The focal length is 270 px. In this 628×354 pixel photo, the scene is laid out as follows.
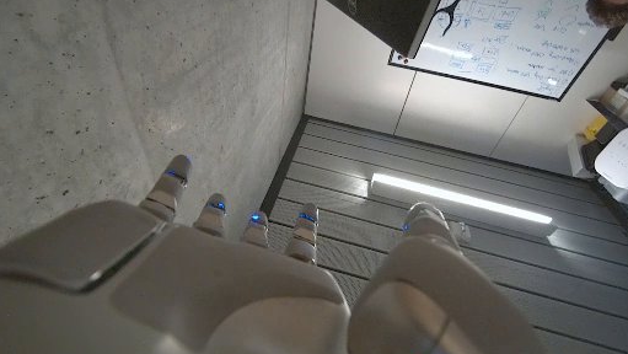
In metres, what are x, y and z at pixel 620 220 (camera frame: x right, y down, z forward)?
(2.294, 0.304, 2.104)

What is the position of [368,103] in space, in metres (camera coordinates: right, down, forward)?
(0.475, -0.596, 2.422)

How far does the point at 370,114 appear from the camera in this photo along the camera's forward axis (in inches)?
97.45

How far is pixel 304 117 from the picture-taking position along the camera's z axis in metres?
2.568

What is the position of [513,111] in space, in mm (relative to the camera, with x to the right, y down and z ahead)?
(1579, -482, 2212)

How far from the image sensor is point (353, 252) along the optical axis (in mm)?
1622

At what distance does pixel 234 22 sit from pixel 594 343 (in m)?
2.169

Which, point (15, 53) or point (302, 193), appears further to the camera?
point (302, 193)

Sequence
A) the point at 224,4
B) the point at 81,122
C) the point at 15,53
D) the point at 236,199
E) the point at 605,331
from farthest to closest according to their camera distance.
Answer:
the point at 605,331 → the point at 236,199 → the point at 224,4 → the point at 81,122 → the point at 15,53

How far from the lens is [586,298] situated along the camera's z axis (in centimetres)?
160.2

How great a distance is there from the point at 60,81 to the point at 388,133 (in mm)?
2412

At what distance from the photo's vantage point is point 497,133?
7.647ft

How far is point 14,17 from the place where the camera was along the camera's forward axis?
0.303 m

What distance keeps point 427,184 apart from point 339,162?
65.6 cm

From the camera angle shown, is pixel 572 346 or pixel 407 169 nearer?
pixel 572 346

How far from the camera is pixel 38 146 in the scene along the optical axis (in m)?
0.359

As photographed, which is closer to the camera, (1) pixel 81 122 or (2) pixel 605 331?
(1) pixel 81 122

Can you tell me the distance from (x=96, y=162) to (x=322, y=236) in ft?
4.367

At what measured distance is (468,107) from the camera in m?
2.263

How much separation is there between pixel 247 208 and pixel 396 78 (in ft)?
5.175

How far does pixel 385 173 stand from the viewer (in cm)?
215.2

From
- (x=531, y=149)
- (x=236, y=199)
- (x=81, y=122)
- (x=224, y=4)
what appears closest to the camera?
(x=81, y=122)

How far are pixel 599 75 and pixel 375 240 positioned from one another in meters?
1.919
